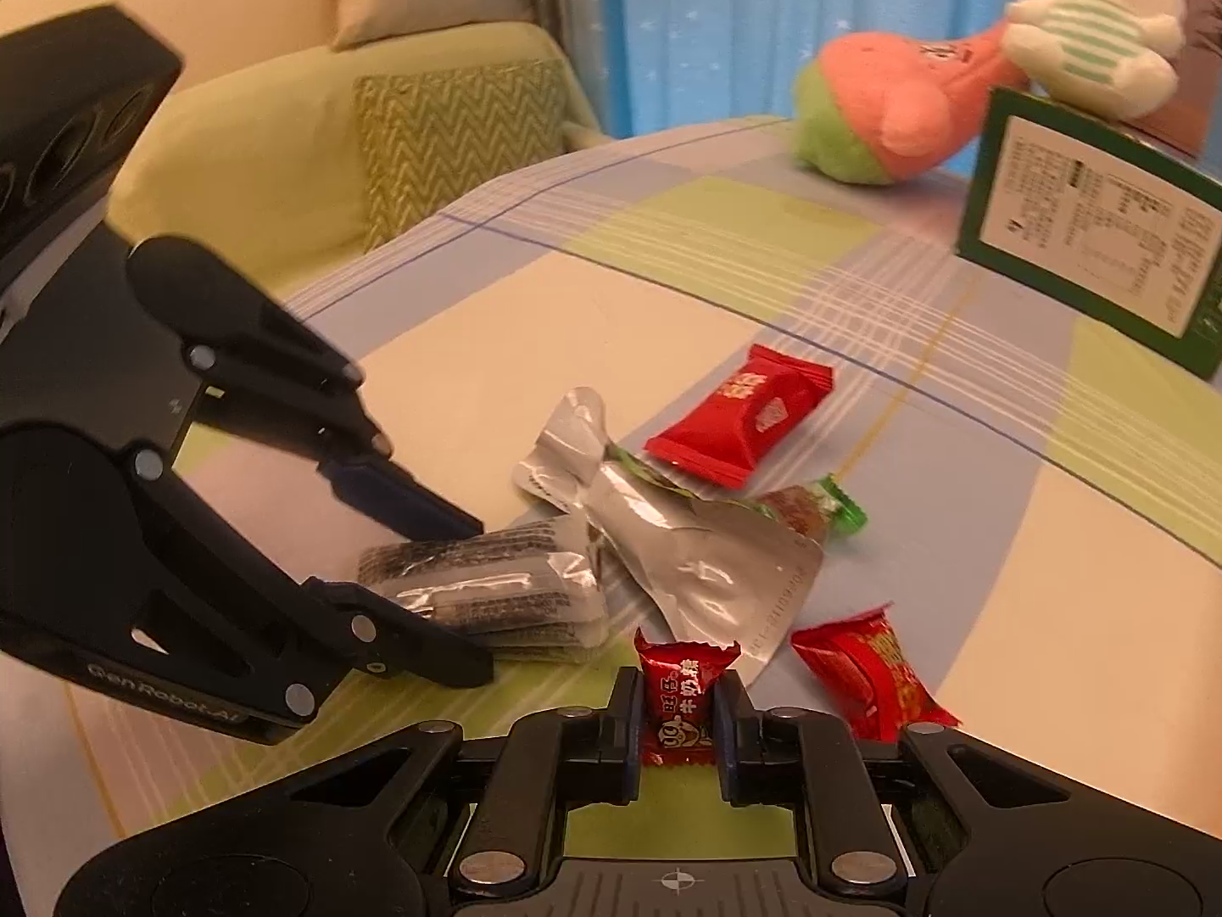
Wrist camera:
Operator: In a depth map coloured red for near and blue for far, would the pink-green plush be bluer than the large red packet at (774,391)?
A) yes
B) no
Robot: A
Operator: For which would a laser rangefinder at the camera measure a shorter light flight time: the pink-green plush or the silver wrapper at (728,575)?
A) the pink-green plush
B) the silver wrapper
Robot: B
